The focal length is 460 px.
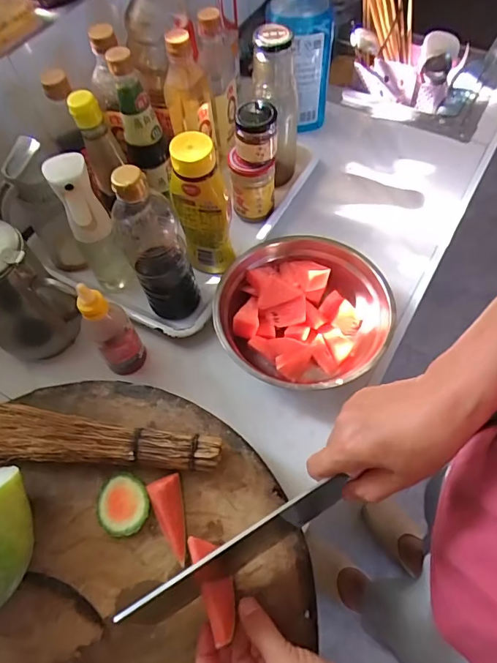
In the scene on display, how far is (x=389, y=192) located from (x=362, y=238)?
0.342ft

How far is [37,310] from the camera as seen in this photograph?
593 millimetres

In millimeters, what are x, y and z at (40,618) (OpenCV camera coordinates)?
(-196, 270, 431)

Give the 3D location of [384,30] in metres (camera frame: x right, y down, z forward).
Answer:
(0.261, -0.575, 0.875)

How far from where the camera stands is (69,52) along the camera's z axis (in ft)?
2.23

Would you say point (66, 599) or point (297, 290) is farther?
point (297, 290)

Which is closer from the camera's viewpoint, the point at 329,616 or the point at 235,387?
the point at 235,387

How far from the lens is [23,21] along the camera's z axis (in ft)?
2.00

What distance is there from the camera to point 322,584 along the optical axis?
1110mm

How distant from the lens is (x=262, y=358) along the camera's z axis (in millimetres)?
639

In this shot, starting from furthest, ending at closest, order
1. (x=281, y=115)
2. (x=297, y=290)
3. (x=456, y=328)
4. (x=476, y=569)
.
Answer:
1. (x=456, y=328)
2. (x=281, y=115)
3. (x=297, y=290)
4. (x=476, y=569)

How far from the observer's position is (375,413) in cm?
34.0

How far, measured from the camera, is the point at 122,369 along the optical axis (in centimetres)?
62.7

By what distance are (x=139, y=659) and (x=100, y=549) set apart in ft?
0.34

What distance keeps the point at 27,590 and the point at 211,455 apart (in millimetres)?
216

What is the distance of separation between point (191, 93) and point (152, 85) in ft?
0.22

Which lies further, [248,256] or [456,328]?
[456,328]

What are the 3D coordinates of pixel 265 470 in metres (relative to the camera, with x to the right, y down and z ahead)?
(0.018, 0.146, 0.480)

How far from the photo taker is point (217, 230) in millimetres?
626

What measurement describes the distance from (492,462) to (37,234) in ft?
2.14

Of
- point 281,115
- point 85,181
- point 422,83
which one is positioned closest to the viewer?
point 85,181

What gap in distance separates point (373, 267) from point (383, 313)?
0.210ft

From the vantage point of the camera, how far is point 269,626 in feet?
1.21
